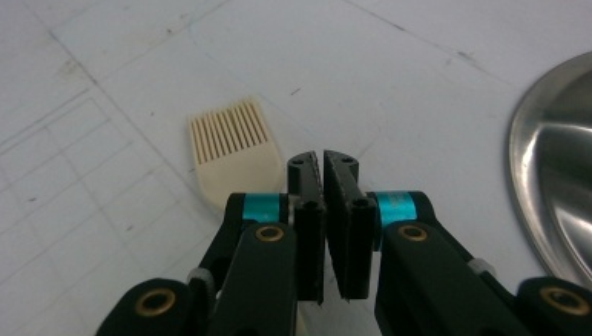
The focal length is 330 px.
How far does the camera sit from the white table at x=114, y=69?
6.5 inches, roughly.
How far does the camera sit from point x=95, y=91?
6.3 inches, roughly.
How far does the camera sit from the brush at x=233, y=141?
5.3 inches, roughly.
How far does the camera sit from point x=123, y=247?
4.6 inches, roughly.
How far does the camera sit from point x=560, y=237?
4.2 inches, roughly.
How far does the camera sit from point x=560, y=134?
4.9 inches, roughly.
